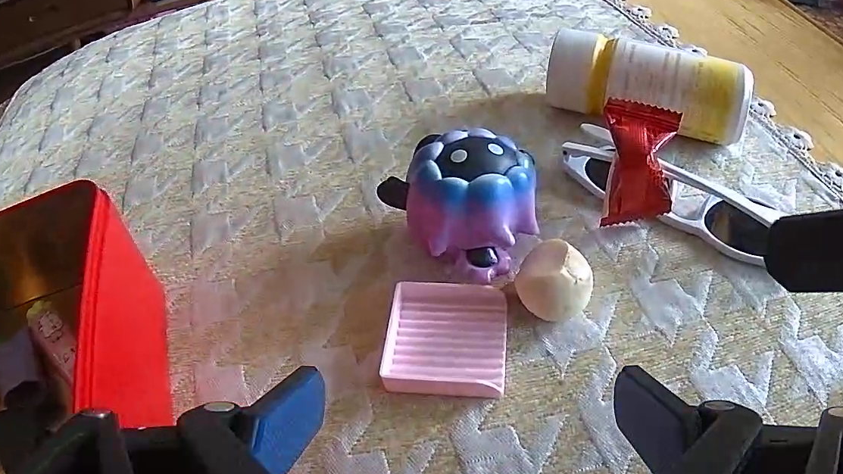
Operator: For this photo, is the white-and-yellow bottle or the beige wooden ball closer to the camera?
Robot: The beige wooden ball
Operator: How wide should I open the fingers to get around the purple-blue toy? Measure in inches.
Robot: 2.0 inches
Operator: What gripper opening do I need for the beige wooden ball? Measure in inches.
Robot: 1.1 inches
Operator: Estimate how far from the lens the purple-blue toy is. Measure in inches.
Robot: 7.8 inches
